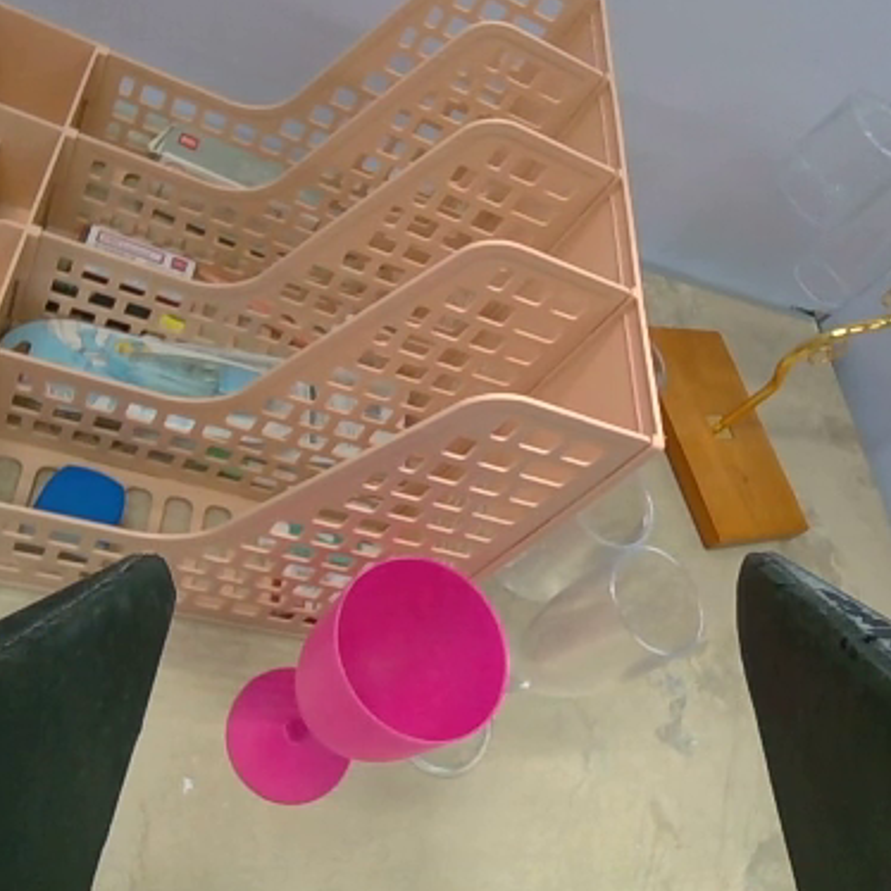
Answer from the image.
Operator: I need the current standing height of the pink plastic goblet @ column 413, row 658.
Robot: About 166 mm
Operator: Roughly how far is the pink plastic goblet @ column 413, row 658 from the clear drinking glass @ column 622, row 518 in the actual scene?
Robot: About 135 mm
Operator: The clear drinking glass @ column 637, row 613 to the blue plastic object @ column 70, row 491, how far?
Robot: About 305 mm
